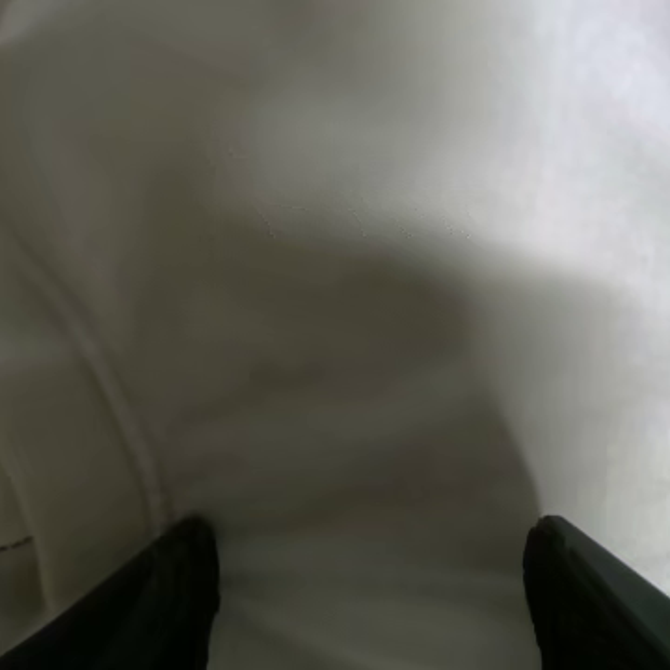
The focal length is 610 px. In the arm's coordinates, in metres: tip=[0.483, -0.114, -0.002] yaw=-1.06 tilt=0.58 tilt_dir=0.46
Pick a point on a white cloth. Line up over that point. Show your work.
White cloth: pixel (337, 257)
Going straight down, the gripper lands at: (366, 543)
Offset right in the image ≈ -0.005 m
Offset up in the image ≈ 0.046 m
Image right, in the arm's axes = (cos(yaw), sin(yaw)) = (cos(-1.06), sin(-1.06)) = (0.489, -0.872)
Image up, in the arm's axes = (-sin(yaw), cos(yaw)) = (0.872, 0.489)
Move = offset right × image right + offset up × image up = -0.005 × (0.489, -0.872) + 0.046 × (0.872, 0.489) = (0.038, 0.027) m
Goal = tip + move = (0.483, -0.114) + (0.038, 0.027) = (0.521, -0.087) m
Distance to move = √(0.038² + 0.027²) = 0.047 m
Lined up to begin with (within 0.02 m)? 0.047 ≥ 0.02, so no
